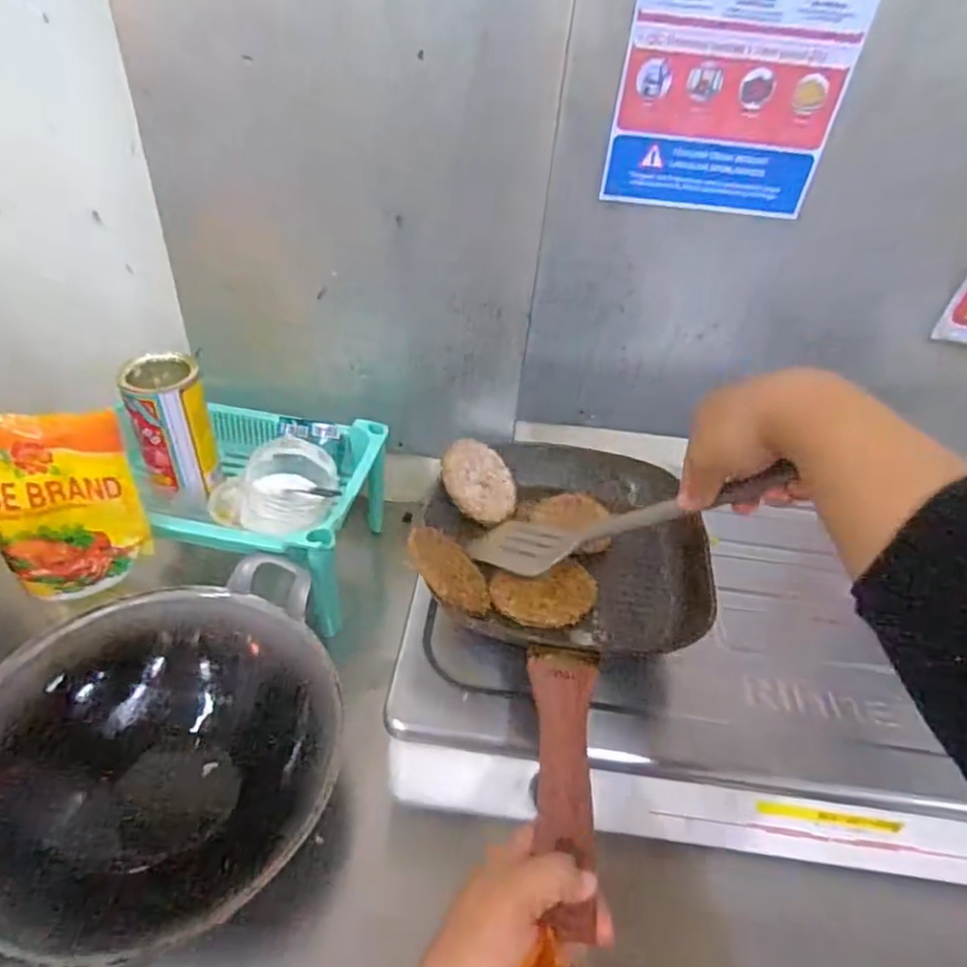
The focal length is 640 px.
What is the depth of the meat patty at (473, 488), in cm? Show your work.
Endpoints: (478, 441), (478, 524)
True size ≈ 7.9 cm
Size in pixels = 524 − 441 = 83 px
Distance = focal length × true size ÷ size in pixels = 640 × 7.9 ÷ 83 = 60.9 cm
